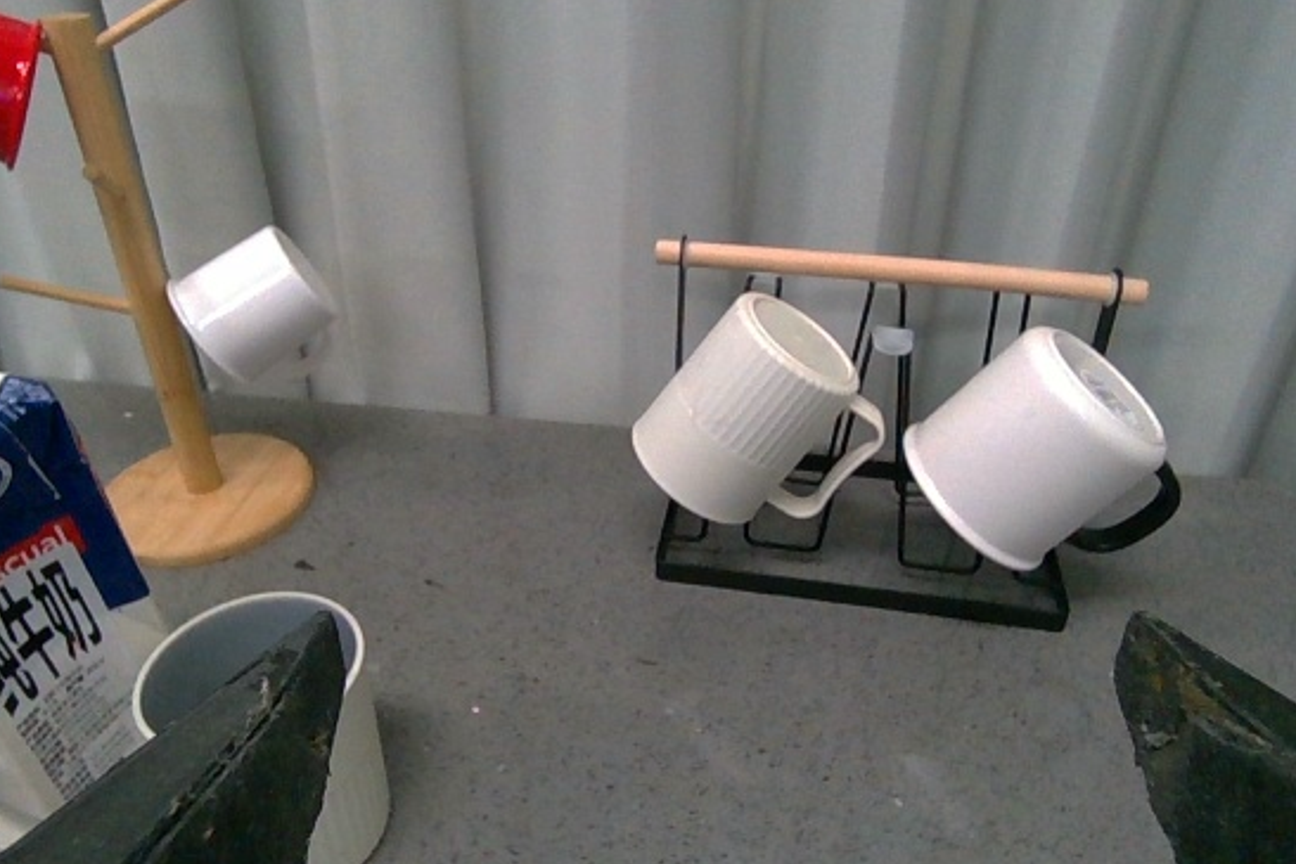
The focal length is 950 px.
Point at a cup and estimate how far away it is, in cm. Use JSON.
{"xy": [761, 391], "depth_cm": 45.0}
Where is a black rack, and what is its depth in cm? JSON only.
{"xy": [877, 550], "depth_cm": 55.6}
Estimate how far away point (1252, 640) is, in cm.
49.9
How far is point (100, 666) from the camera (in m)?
0.336
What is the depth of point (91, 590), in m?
0.326
